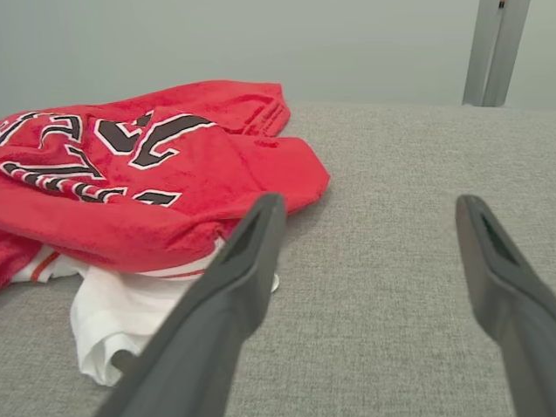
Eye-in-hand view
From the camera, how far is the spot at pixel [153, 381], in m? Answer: About 0.066 m
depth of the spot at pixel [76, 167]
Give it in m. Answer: About 0.289 m
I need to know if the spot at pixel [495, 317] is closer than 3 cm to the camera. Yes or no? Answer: No
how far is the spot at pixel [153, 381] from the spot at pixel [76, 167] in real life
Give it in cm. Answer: About 25.2 cm
